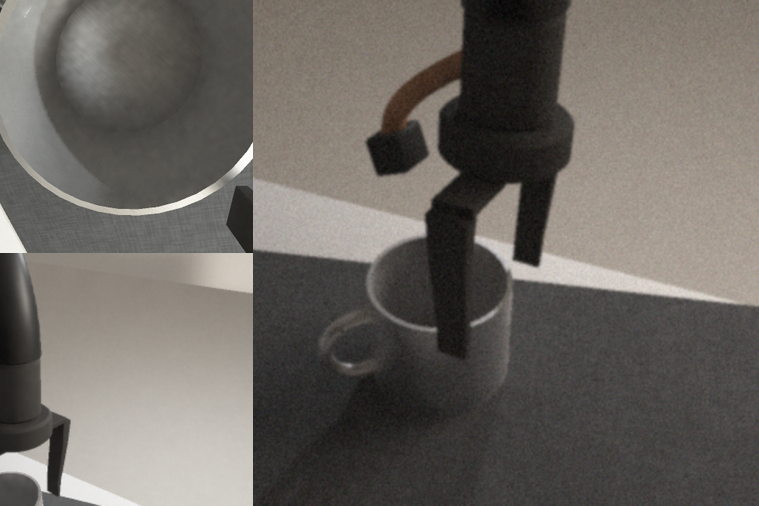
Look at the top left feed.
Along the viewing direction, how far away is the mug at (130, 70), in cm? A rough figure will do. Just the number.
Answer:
15
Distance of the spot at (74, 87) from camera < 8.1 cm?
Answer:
No
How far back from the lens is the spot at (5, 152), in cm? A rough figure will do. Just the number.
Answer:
18
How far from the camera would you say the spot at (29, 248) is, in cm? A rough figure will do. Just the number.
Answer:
22
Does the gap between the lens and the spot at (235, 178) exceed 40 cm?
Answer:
No
